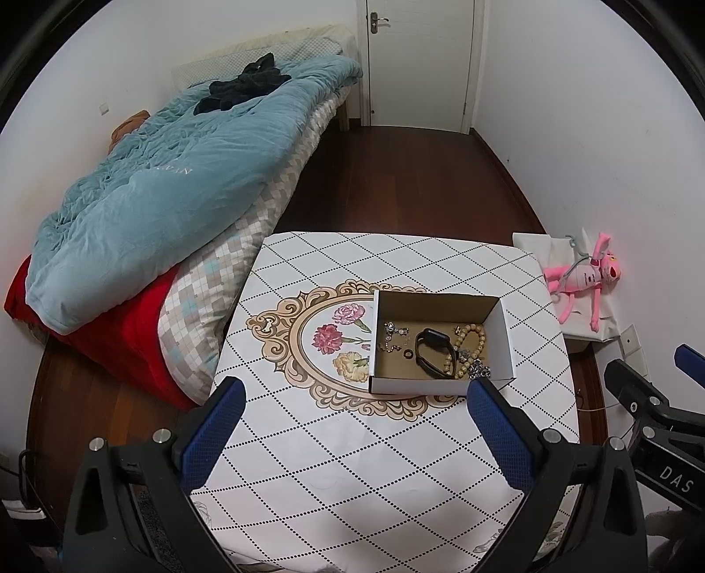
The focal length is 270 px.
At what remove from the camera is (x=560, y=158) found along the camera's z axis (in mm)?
825

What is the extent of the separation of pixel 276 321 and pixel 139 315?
257 mm

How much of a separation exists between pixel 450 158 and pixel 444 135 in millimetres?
491

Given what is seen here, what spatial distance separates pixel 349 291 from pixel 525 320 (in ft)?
1.010

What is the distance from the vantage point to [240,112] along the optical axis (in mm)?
904

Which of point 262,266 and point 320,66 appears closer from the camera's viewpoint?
point 262,266

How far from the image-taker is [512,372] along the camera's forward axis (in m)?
0.279

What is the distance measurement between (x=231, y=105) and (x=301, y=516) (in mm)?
1575

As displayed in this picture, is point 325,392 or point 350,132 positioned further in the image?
point 350,132

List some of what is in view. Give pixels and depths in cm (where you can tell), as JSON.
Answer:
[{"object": "wooden bead bracelet", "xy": [472, 340]}, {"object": "closed door", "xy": [419, 62]}, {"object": "small black ring", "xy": [408, 354]}, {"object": "pink plush toy", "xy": [582, 278], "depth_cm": 66.1}, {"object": "teal duvet", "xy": [168, 190], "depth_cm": 38.3}, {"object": "black wristband", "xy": [434, 353], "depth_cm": 37.4}]

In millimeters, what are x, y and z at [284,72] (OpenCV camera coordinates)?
(-432, -1404, 1195)

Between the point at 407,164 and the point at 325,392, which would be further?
the point at 407,164

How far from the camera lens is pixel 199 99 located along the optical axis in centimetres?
119.9

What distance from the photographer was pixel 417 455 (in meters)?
0.296

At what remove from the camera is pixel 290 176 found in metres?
0.704

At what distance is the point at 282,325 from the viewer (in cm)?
41.2

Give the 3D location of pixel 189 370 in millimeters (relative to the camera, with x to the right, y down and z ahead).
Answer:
(-280, 121, 386)

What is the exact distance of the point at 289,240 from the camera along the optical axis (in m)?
0.520
